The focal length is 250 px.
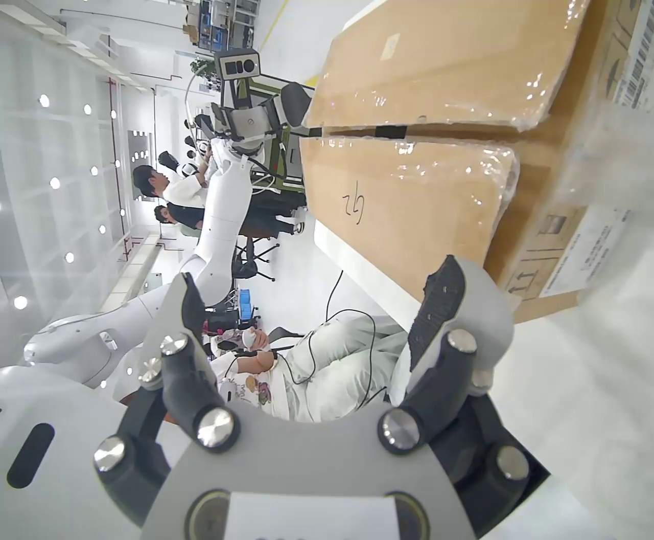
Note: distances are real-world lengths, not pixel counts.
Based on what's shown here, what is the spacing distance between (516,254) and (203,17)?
6.393 metres

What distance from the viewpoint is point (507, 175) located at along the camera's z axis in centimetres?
10.6

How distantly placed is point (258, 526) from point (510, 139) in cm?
18.0

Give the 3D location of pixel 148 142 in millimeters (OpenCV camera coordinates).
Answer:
(-4001, -2865, 5616)

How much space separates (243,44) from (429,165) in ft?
19.803

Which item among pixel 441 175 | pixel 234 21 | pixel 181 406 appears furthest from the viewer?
pixel 234 21

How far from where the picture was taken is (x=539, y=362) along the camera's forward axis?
249 millimetres

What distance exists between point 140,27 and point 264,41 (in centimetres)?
270.8

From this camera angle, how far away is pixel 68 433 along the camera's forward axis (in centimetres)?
25.5

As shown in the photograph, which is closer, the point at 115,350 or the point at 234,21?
the point at 115,350

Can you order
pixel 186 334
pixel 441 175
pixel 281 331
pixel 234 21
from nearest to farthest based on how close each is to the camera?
pixel 186 334, pixel 441 175, pixel 281 331, pixel 234 21

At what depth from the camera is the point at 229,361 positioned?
43.71 inches

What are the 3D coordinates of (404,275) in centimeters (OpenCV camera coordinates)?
(7.2, 1.1, 20.0)

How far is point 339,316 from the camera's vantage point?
979mm

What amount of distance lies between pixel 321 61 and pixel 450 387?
2698 millimetres

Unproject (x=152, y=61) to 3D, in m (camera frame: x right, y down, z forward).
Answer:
(-3.585, -4.397, 4.960)

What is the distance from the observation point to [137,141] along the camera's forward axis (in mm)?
5523

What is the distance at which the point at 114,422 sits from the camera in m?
0.297

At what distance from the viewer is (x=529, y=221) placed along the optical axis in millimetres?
117

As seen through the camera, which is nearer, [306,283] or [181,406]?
[181,406]

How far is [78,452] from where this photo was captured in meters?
0.247

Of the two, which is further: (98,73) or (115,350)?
(98,73)

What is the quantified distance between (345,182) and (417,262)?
0.418 ft
